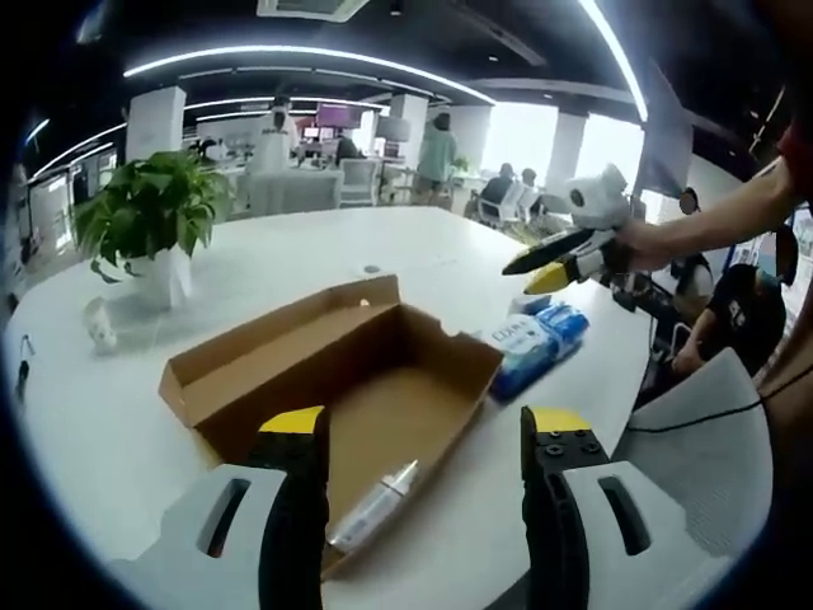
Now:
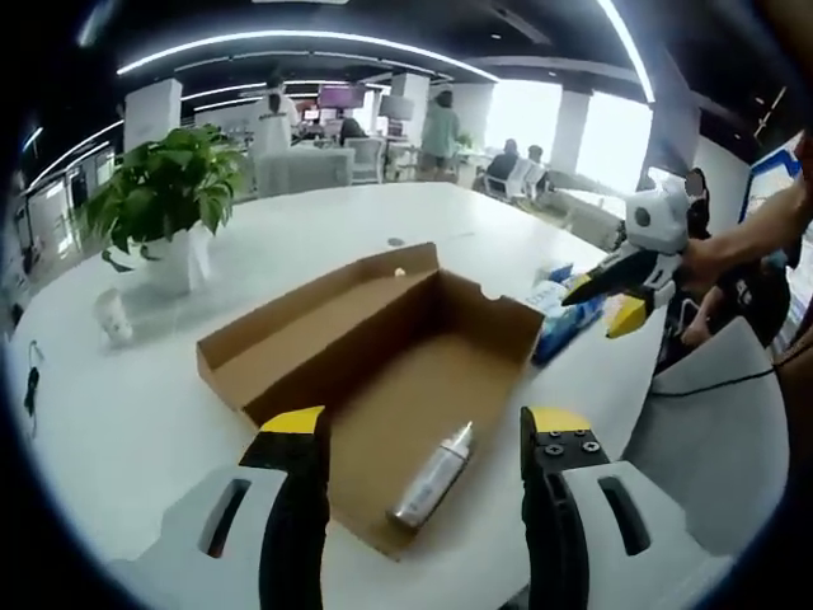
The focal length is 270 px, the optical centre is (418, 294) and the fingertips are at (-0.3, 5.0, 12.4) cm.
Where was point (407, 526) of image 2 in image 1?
[341, 552]
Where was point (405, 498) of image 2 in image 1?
[340, 528]
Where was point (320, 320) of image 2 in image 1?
[284, 347]
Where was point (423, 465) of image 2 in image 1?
[361, 499]
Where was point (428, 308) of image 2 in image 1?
[389, 340]
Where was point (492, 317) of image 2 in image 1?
[451, 353]
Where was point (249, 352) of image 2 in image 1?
[217, 372]
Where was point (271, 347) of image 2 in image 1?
[236, 370]
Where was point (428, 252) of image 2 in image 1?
[390, 285]
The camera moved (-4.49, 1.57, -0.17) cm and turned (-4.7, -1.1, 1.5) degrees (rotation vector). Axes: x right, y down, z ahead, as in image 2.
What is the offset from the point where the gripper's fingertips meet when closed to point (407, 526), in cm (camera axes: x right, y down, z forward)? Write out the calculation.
In image 1: (341, 552)
Lens distortion: too large to triangulate
Depth ≈ 15.6 cm
Right of the camera ≈ -0.9 cm
Down from the camera ≈ 18.6 cm
Offset = (right, down, depth) - fingertips = (-0.9, 18.6, 15.6) - (-0.3, 5.0, 12.4) = (-0.6, 13.6, 3.2) cm
Between the fingers? no
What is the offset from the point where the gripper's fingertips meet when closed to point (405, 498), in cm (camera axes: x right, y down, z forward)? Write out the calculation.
In image 1: (340, 528)
Lens distortion: too large to triangulate
Depth ≈ 17.0 cm
Right of the camera ≈ -1.0 cm
Down from the camera ≈ 16.3 cm
Offset = (right, down, depth) - fingertips = (-1.0, 16.3, 17.0) - (-0.3, 5.0, 12.4) = (-0.7, 11.3, 4.6) cm
Between the fingers? no
